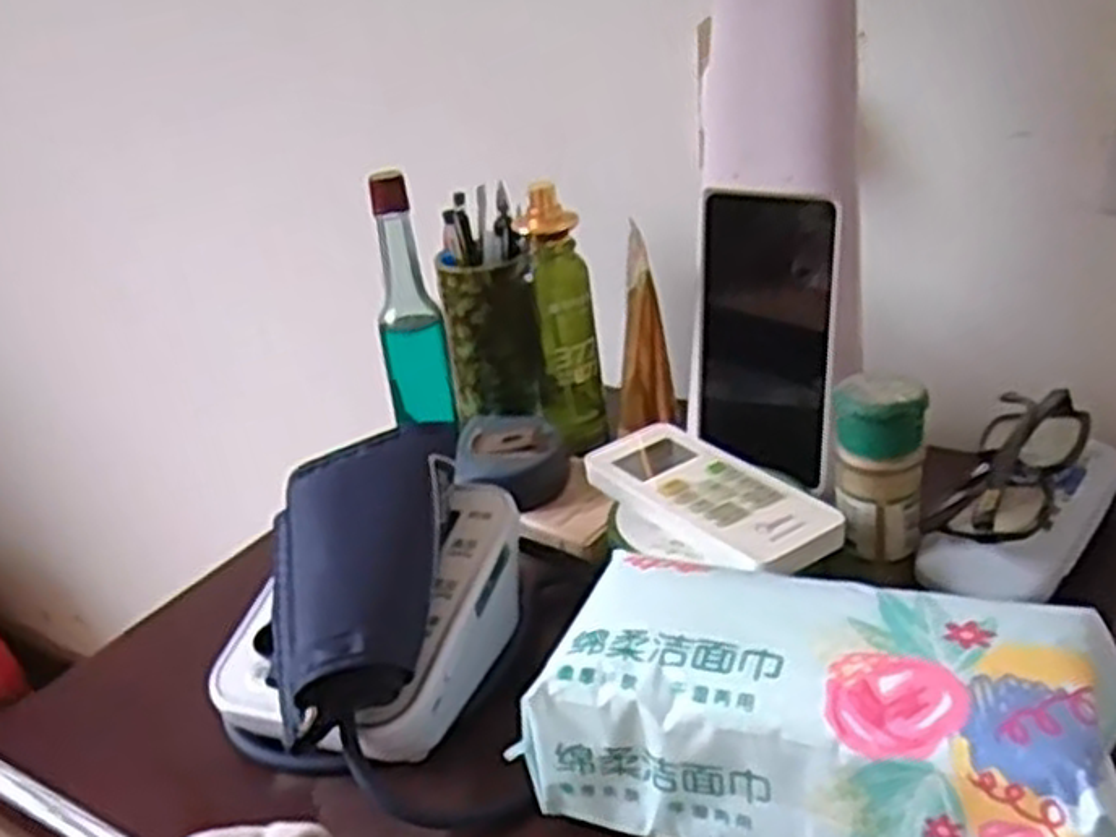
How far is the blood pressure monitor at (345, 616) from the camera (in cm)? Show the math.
Opposite edges: (400, 425), (400, 764)
Actual span: about 14.7 cm
Span in pixels = 764 - 425 = 339 px
Focal length: about 1100 px
Depth = focal length * actual span / span in pixels = 1100 * 14.7 / 339 = 47.7 cm
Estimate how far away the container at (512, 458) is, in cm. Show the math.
Opposite edges: (455, 465), (570, 465)
Actual span: about 6.4 cm
Span in pixels = 570 - 455 = 115 px
Depth = focal length * actual span / span in pixels = 1100 * 6.4 / 115 = 61.2 cm
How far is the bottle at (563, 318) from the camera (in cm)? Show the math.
Opposite edges: (545, 181), (582, 456)
Actual span: about 16.3 cm
Span in pixels = sqrt((582 - 545)^2 + (456 - 181)^2) = 277 px
Depth = focal length * actual span / span in pixels = 1100 * 16.3 / 277 = 64.7 cm
